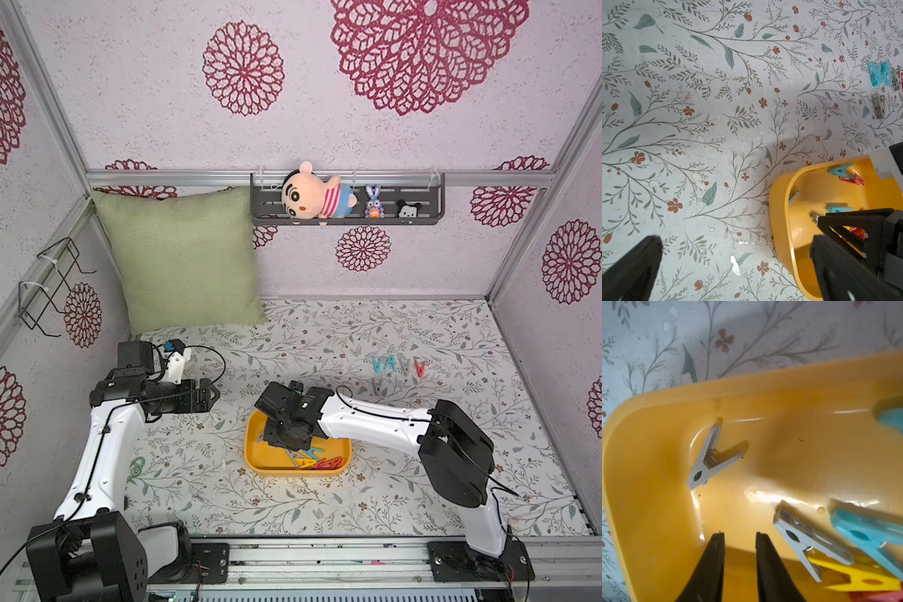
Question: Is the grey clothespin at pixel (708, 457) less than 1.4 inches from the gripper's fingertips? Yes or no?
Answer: no

